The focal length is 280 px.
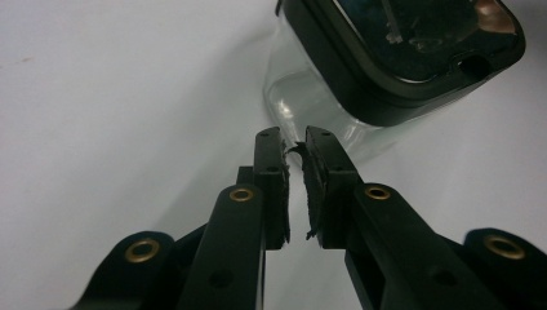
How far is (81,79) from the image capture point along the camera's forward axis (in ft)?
0.517

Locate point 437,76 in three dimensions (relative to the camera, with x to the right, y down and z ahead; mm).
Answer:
(59, -28, 100)

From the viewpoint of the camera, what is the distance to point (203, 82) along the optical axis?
171 millimetres

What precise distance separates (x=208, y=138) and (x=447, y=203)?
14.8 cm

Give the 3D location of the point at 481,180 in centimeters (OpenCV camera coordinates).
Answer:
(13.4, 1.6, 17.9)

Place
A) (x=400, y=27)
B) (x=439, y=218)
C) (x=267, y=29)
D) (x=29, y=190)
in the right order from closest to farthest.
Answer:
(x=400, y=27) → (x=29, y=190) → (x=439, y=218) → (x=267, y=29)

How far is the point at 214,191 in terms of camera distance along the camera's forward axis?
148mm

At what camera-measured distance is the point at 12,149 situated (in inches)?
5.43

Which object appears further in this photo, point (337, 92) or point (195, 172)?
point (195, 172)

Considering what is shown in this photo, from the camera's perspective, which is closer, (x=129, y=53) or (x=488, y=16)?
(x=488, y=16)

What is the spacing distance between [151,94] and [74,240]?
8.4 centimetres

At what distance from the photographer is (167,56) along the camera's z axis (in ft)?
0.568

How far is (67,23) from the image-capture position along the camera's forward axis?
6.67 inches

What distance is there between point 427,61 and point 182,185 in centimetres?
12.3

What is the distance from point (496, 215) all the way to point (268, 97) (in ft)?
0.519

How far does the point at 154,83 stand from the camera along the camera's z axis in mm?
165

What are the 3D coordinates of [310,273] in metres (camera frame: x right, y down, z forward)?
(0.018, 0.059, 0.141)

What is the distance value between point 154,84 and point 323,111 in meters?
0.103

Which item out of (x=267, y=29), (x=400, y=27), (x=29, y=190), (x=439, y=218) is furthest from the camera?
(x=267, y=29)

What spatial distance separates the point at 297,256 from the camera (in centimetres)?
14.3

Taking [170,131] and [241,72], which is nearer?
[170,131]

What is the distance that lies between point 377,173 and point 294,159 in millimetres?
51

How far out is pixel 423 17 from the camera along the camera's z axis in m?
0.103
